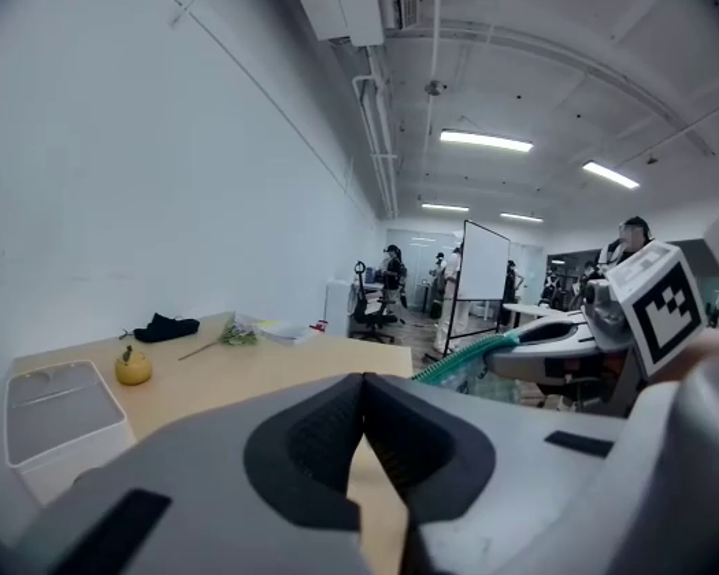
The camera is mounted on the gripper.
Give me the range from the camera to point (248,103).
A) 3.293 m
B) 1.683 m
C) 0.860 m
C
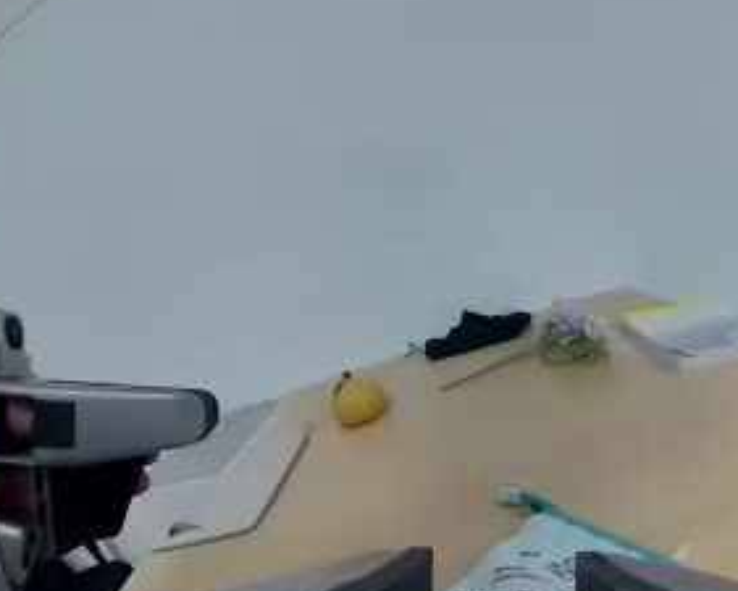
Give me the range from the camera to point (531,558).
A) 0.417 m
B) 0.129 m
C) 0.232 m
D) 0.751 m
C
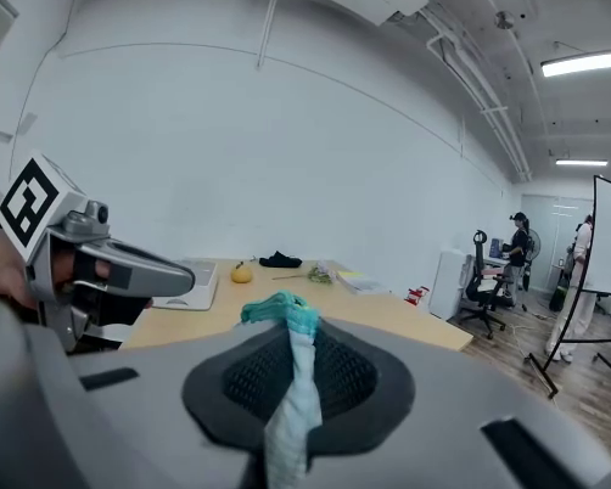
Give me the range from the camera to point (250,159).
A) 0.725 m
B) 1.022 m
B
